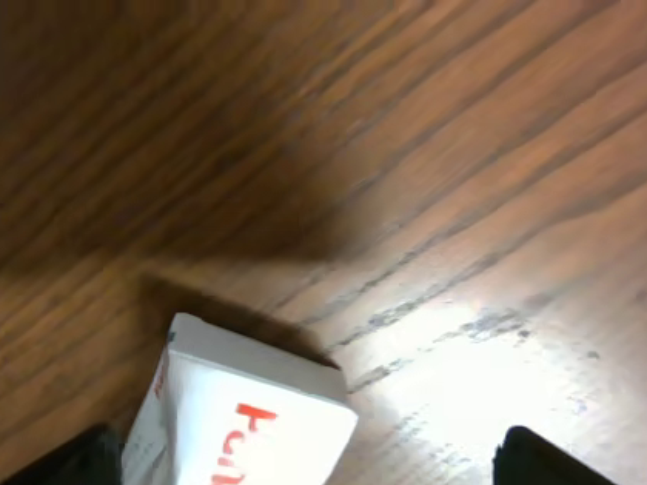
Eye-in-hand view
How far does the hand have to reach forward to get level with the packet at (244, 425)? 2.7 cm.
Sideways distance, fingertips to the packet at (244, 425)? 1.5 cm to the left.
